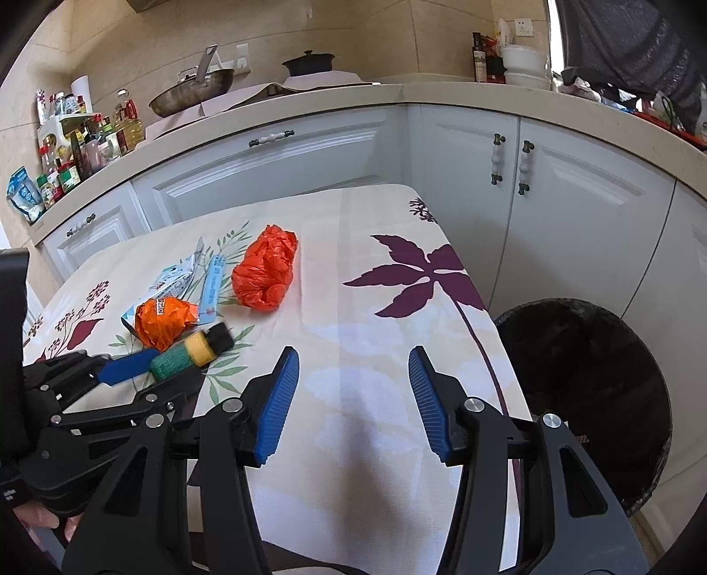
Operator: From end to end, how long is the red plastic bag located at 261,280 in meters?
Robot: The maximum extent of the red plastic bag located at 261,280 is roughly 0.067 metres.
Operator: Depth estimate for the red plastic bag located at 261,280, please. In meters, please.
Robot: Along the camera's viewing axis, the red plastic bag located at 261,280 is 0.197 metres out.
